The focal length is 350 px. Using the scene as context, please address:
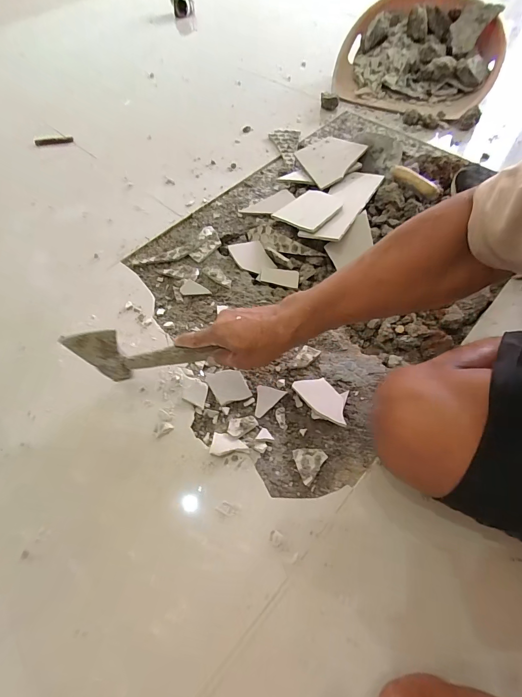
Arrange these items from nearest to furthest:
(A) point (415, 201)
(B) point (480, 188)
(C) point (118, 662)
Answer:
1. (B) point (480, 188)
2. (C) point (118, 662)
3. (A) point (415, 201)

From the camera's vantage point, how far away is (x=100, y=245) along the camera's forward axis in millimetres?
735

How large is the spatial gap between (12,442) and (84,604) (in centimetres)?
25.1

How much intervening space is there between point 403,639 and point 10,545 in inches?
19.41

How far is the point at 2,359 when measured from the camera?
24.55 inches

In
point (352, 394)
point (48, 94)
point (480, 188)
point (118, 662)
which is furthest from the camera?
point (48, 94)

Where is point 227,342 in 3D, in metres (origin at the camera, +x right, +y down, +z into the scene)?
(-0.042, -0.008, 0.441)

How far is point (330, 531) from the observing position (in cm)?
46.0

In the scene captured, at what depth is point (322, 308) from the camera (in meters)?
0.40

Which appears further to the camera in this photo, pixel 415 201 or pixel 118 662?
pixel 415 201

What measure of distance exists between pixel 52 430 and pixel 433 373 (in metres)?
0.55

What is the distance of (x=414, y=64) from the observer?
37.82 inches

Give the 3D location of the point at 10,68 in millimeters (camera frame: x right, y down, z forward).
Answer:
(-814, -910, 1138)

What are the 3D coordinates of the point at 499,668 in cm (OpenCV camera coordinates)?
(25.3, 33.8, 37.9)

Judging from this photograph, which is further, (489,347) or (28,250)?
(28,250)

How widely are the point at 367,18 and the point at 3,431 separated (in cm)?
137.3

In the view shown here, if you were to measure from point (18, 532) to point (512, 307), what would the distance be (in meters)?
0.84

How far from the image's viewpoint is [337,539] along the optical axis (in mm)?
457

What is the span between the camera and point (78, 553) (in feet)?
1.53

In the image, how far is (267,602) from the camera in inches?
17.18

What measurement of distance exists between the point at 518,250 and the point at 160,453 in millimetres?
489

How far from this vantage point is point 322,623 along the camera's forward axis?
0.42m

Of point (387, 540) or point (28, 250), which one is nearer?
point (387, 540)
